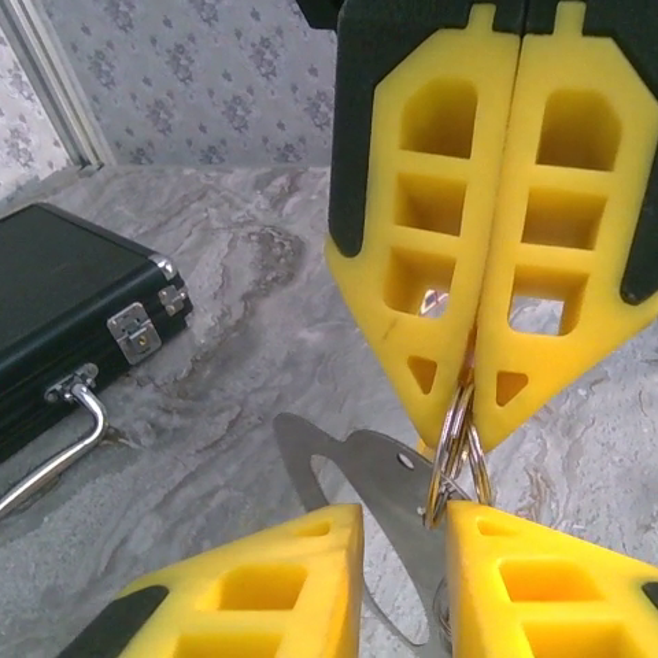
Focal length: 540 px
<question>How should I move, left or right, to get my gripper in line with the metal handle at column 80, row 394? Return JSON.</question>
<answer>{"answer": "left"}</answer>
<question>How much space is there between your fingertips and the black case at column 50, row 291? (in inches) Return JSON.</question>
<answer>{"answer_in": 14.4}</answer>
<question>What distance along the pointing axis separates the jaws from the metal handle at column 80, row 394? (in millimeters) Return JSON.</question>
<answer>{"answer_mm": 220}</answer>
